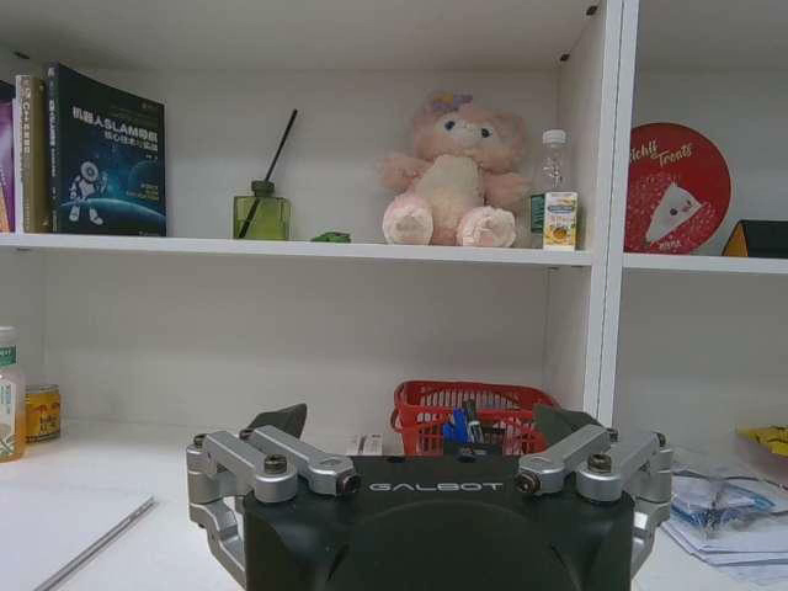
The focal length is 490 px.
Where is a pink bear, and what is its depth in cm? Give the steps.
Position in the image: (461, 184)
Edges: (383, 167), (514, 171)
Size in the image = √((514 − 383)² + (171 − 167)²) = 131 px
True size ≈ 21.9 cm
Distance from the camera = focal length × true size ÷ size in the image = 490 × 21.9 ÷ 131 = 81.9 cm
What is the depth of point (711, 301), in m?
0.840
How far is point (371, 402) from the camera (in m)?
0.895
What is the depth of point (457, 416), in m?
0.619
